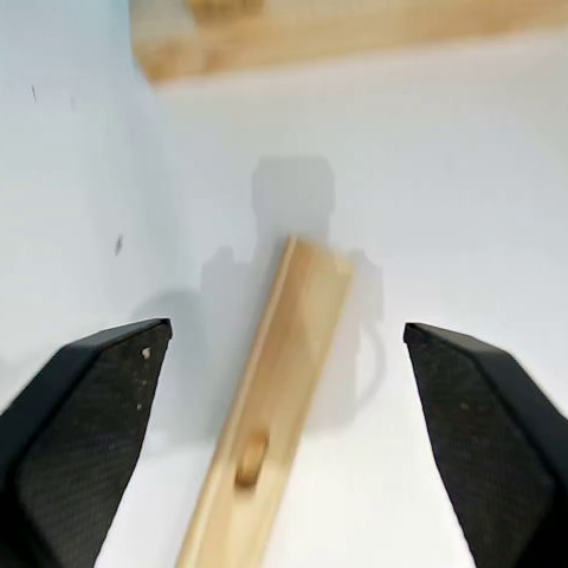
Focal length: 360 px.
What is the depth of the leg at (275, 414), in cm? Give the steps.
Physical span ≈ 3.3 cm
Edges: (235, 401), (304, 424)
Span in pixels = √((304 - 235)² + (424 - 401)²) = 73 px
Depth = focal length × physical span / span in pixels = 360 × 3.3 / 73 = 16.3 cm
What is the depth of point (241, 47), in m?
0.183
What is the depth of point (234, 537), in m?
0.156
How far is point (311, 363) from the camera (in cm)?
16.7
